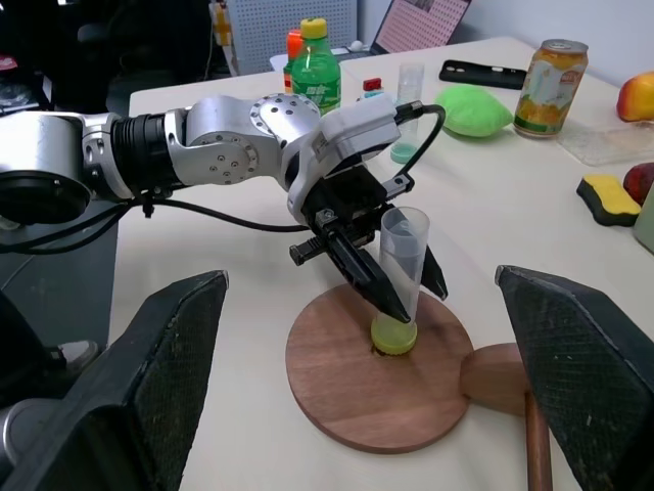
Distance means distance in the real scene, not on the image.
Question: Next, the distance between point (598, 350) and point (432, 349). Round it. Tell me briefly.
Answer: Roughly 25 cm.

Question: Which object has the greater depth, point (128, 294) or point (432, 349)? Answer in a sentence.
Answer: Point (128, 294) is the more distant one.

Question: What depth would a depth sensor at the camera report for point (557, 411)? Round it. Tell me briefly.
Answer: Roughly 8 cm.

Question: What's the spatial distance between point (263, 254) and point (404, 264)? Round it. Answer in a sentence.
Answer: It's about 19 cm.

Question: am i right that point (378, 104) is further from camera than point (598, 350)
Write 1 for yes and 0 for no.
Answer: 1

